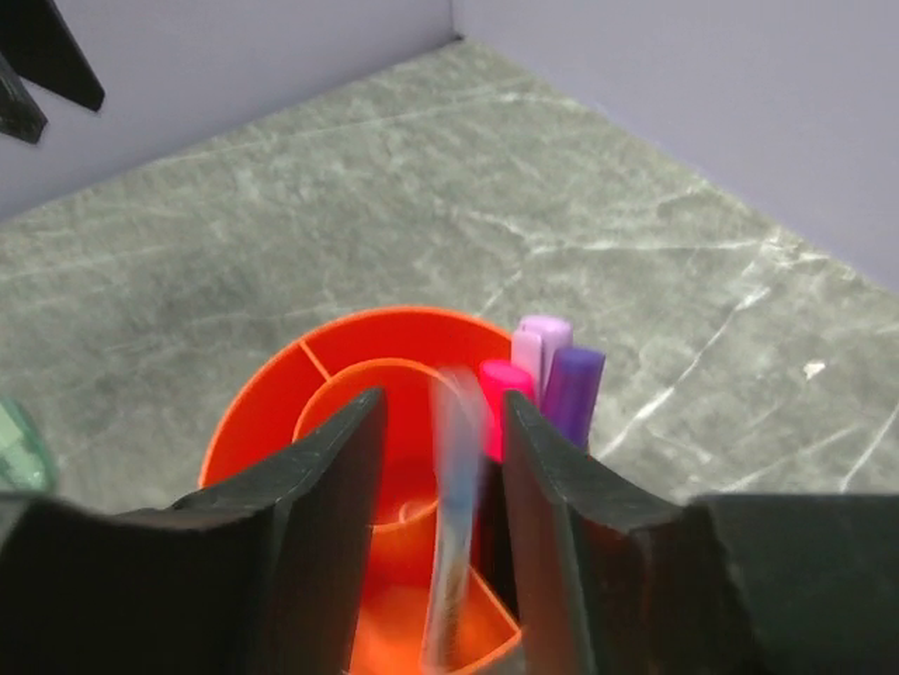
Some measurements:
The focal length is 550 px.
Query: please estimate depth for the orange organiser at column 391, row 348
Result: 260 mm
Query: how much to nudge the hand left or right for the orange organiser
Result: 28 mm to the left
